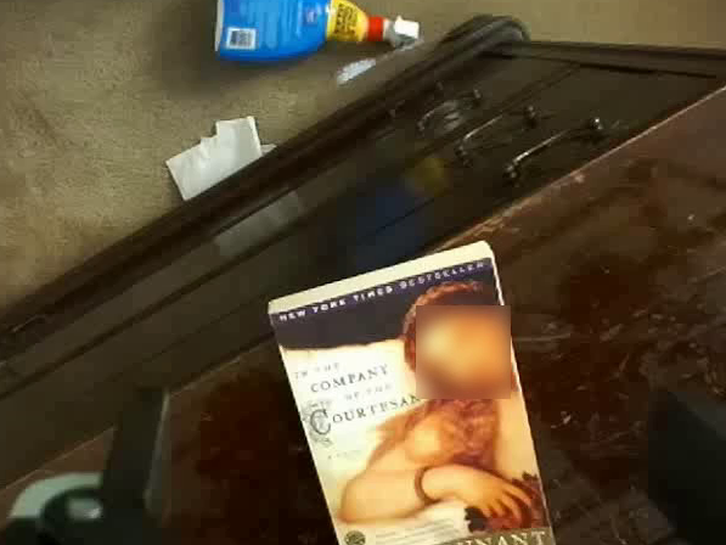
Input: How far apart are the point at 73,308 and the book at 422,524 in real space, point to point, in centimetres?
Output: Looks like 78.5 centimetres.
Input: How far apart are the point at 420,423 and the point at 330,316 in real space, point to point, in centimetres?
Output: Looks like 9.2 centimetres.
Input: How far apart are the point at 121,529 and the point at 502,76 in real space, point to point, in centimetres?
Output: Looks like 99.0 centimetres.
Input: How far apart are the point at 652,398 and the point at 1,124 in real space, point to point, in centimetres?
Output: Looks like 98.4 centimetres.
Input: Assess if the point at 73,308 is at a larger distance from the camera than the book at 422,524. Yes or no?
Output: Yes
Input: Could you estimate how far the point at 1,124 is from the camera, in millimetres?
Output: The camera is 1236 millimetres from the point at 1,124.
